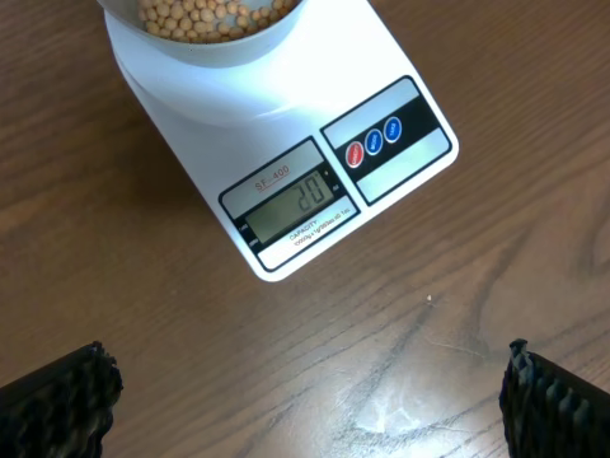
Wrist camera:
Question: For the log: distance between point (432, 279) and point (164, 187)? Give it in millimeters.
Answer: about 181 mm

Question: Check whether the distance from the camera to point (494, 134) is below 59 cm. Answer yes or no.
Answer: yes

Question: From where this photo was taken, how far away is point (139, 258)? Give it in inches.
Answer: about 10.1 in

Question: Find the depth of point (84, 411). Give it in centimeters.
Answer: about 8.8 cm

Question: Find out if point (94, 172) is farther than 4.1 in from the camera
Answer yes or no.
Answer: yes

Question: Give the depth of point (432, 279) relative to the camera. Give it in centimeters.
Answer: about 26.5 cm

